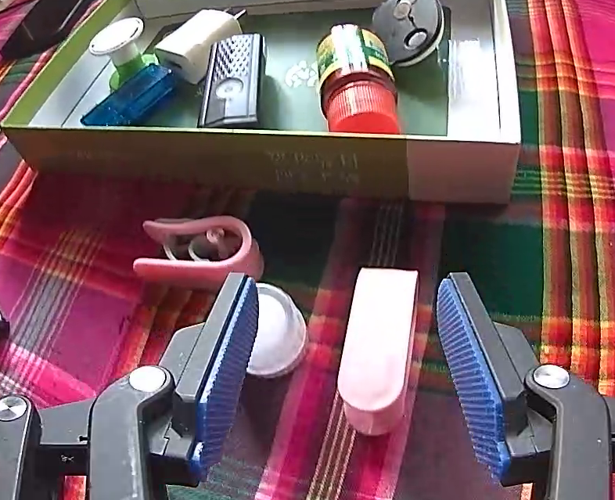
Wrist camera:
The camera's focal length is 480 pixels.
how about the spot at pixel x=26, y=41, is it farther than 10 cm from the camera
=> Yes.
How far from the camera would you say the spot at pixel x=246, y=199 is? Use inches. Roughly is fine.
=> Approximately 8 in.
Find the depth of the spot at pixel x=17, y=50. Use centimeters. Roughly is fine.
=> Looks like 33 cm.
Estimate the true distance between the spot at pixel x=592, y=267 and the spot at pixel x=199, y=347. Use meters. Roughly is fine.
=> I get 0.13 m.
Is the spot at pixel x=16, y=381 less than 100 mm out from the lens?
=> No.
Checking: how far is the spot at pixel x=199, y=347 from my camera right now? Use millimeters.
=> Depth: 93 mm.
